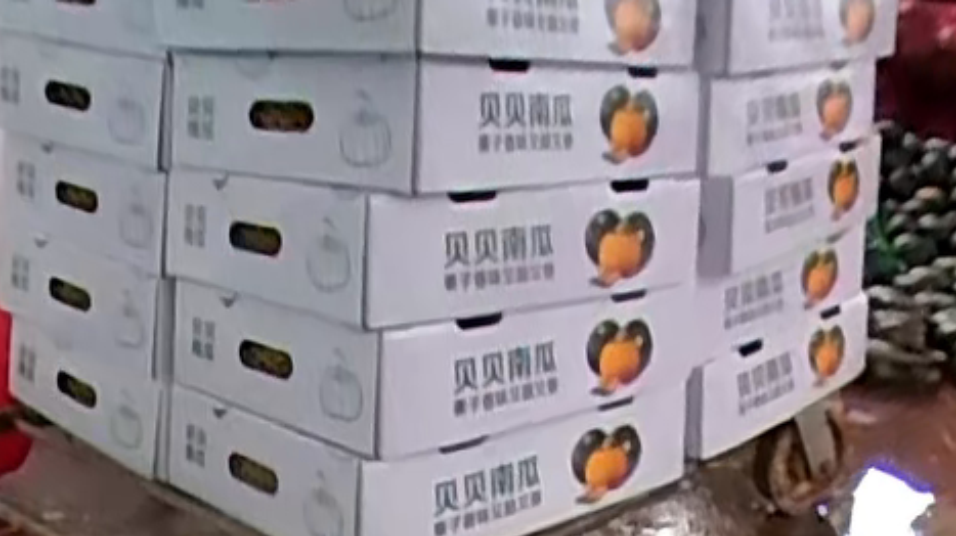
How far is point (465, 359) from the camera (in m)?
0.91
